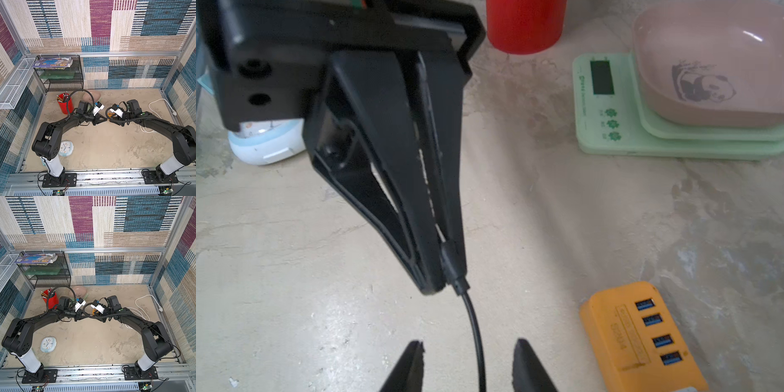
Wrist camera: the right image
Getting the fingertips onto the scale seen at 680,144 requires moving 7.7 in right, 0.5 in up and 7.7 in forward.
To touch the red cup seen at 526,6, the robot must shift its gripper 2.6 in right, 5.1 in up and 13.2 in forward.
